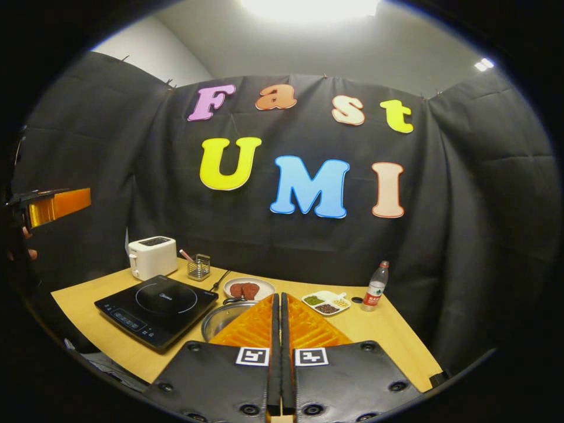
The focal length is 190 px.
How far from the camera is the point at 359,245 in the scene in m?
0.836

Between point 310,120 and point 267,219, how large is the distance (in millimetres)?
640

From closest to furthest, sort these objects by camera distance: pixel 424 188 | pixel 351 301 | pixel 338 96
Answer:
1. pixel 351 301
2. pixel 424 188
3. pixel 338 96

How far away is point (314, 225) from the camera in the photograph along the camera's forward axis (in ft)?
2.852

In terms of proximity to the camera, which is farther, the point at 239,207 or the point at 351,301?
the point at 239,207

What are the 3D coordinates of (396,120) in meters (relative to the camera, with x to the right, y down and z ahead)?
(0.666, -0.610, 0.833)

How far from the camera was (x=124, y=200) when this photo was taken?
2.941 feet

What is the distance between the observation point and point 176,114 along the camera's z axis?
0.937 meters

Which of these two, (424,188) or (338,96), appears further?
(338,96)

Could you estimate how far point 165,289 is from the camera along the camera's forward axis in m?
0.480

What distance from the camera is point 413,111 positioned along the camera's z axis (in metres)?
0.807

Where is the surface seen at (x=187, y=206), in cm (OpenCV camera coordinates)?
(-52.1, -3.4, 94.4)

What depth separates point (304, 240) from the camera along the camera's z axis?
34.37 inches

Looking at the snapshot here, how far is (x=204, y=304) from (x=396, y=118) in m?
1.347

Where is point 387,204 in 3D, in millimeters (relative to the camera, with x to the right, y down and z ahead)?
(516, -40, 822)

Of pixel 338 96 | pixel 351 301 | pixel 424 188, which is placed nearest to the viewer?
pixel 351 301

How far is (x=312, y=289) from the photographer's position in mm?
766

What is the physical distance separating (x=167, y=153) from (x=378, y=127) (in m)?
1.232

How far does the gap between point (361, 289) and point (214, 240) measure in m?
0.779

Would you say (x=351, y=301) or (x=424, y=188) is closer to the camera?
(x=351, y=301)

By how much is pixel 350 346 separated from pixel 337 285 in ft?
2.906

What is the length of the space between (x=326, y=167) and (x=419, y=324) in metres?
1.164

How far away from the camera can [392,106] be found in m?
0.839
